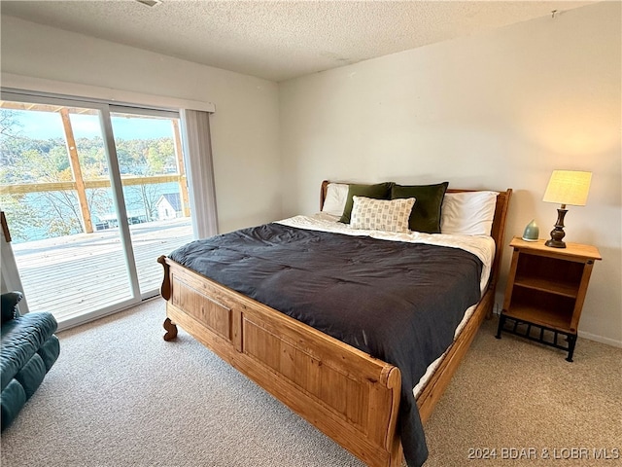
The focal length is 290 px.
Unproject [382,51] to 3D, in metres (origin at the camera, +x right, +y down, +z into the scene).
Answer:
(0.68, -1.73, 2.77)

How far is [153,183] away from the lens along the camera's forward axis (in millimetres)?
2996

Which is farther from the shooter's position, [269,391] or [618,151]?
[618,151]

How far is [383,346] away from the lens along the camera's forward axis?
1.09 m

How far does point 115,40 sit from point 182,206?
5.12ft

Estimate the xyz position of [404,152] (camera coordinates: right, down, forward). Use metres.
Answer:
(0.95, -0.82, 2.96)

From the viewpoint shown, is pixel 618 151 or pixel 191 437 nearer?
pixel 191 437

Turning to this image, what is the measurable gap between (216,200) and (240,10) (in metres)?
1.93

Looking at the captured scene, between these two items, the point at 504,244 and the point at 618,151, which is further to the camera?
the point at 504,244

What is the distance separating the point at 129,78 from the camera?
260 cm

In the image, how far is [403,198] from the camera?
8.49 ft

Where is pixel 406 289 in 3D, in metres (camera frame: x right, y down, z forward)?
(0.46, 0.27, 1.39)

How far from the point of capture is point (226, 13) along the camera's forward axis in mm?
2021

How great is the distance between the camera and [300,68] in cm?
329

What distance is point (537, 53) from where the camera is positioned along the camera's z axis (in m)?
2.17

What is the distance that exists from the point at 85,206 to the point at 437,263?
288cm

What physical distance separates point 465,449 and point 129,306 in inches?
116

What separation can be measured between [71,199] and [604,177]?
4130mm

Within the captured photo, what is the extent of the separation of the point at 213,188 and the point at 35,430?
94.6 inches

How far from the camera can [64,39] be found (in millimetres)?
2232

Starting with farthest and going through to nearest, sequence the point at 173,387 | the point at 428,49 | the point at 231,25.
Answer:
the point at 428,49, the point at 231,25, the point at 173,387

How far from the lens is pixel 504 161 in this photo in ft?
8.00

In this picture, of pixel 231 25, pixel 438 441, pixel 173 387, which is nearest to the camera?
pixel 438 441
